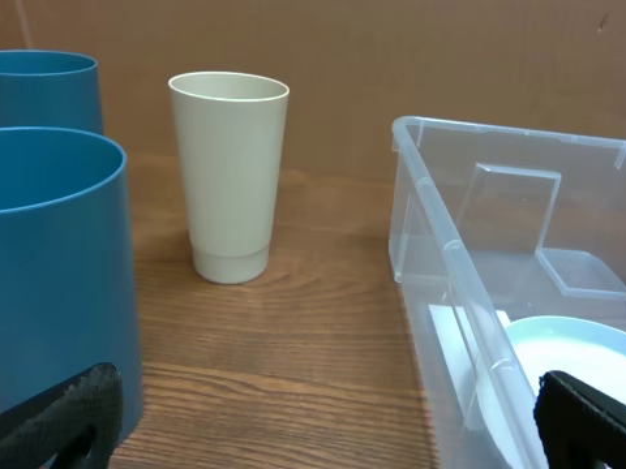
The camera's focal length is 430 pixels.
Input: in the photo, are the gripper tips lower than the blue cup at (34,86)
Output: yes
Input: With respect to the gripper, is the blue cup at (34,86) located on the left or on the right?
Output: left
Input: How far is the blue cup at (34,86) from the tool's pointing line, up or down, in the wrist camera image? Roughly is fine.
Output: 4cm up
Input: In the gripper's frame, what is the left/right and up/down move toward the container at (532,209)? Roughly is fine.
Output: 21cm right and 10cm down
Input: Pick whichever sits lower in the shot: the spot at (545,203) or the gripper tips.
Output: the gripper tips
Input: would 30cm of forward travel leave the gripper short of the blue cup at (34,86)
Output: no
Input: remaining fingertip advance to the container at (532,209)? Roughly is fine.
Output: 34cm
